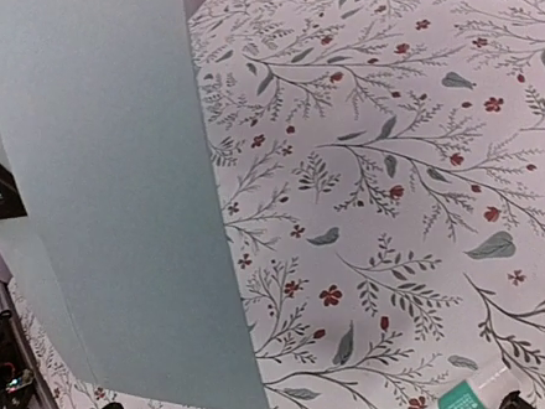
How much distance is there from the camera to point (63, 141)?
0.143 metres

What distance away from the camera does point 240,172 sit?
1.399 feet

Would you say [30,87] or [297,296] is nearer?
[30,87]

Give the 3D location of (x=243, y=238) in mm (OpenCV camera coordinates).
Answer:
(-26, 31, 379)

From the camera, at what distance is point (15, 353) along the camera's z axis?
1.664 feet

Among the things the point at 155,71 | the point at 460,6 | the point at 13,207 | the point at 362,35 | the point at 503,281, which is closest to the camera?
the point at 155,71

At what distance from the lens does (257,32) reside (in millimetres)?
568

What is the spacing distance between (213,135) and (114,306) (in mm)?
335

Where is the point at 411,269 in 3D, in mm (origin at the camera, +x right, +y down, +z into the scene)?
(95, 45, 277)

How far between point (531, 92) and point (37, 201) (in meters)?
0.342

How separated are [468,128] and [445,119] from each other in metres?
0.023

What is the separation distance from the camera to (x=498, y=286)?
0.236m

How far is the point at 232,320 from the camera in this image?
6.58 inches

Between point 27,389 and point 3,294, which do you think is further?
point 3,294

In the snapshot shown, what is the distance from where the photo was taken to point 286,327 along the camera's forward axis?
309mm

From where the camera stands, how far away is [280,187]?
1.266 feet

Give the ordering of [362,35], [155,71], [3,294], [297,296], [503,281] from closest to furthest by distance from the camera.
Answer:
[155,71], [503,281], [297,296], [362,35], [3,294]

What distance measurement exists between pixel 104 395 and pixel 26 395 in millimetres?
173

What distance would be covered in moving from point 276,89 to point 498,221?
0.292 meters

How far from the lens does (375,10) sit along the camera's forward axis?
44.7cm

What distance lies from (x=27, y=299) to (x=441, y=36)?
1.340 ft

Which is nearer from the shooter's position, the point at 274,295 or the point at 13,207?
the point at 13,207

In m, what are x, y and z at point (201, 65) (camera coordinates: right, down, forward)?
(-0.109, -0.209, 0.608)
